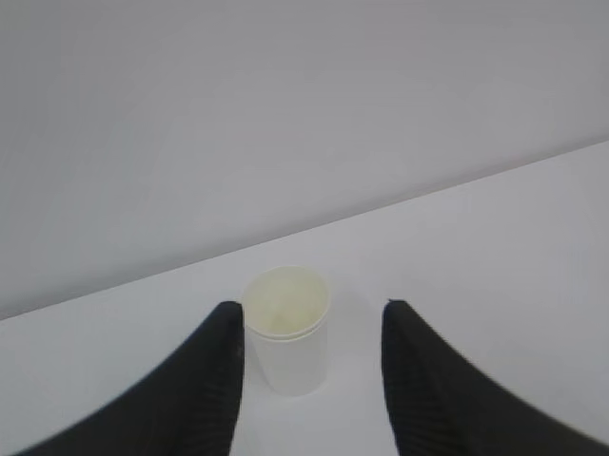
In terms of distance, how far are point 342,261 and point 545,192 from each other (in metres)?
0.276

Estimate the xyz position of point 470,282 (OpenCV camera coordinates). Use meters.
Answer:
(0.164, 0.070, 0.465)

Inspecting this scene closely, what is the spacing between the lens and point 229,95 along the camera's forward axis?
443 millimetres

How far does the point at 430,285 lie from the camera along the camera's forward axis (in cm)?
46.8

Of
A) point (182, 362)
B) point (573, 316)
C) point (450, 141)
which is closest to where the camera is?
point (182, 362)

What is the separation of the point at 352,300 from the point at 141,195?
23.8 centimetres

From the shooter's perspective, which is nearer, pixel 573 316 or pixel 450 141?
pixel 573 316

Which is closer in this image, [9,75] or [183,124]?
[9,75]

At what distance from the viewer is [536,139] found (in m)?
0.633

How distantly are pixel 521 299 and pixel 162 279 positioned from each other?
0.365 metres

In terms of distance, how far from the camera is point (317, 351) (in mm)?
353

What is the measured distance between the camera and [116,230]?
0.493 meters

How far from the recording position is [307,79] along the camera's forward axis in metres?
0.460

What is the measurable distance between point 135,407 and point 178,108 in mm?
392

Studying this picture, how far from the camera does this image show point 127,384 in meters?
0.405

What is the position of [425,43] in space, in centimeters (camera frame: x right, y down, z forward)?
(12.4, -17.3, 48.1)

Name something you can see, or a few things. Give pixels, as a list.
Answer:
- cup [285,328]

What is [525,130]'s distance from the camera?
2.021ft
